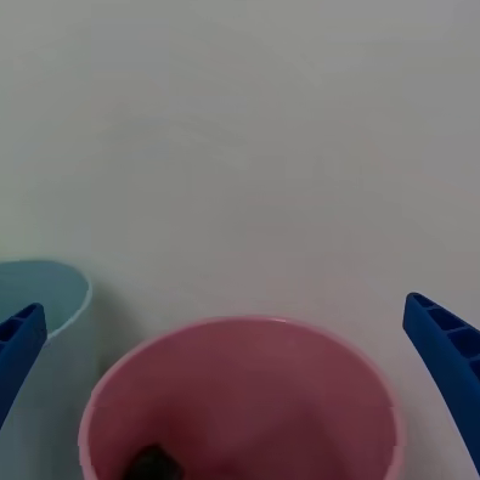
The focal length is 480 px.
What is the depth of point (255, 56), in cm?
30.9
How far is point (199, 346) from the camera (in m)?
0.32
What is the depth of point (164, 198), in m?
0.38
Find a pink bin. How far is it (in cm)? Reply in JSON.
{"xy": [240, 429], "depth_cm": 33.3}
